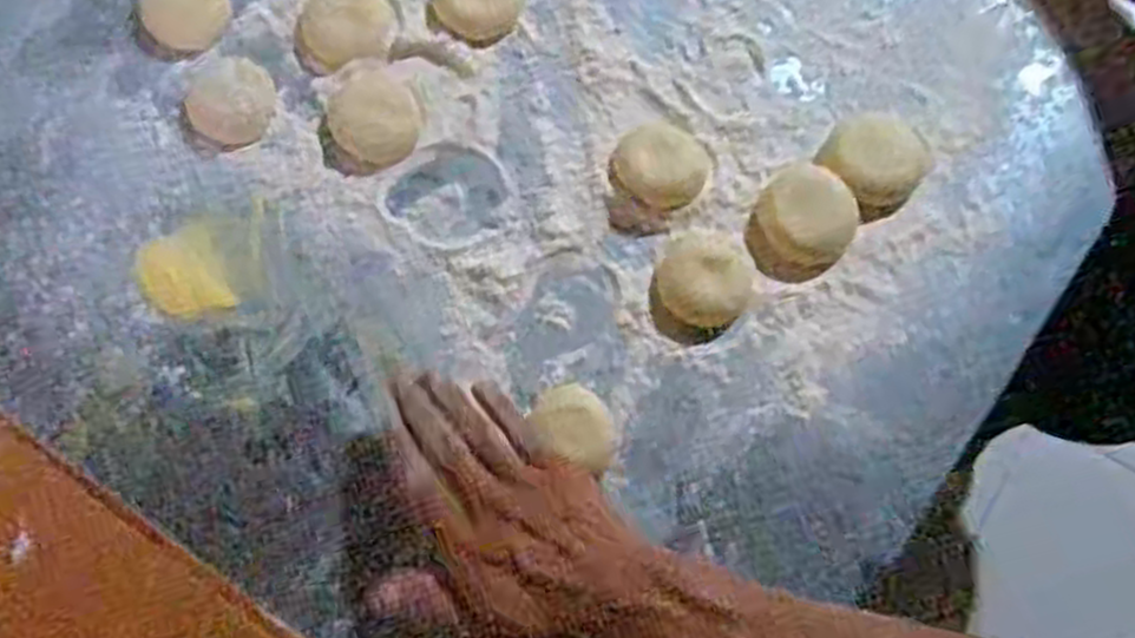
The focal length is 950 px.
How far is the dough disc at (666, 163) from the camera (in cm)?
54.5
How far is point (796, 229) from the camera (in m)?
0.526
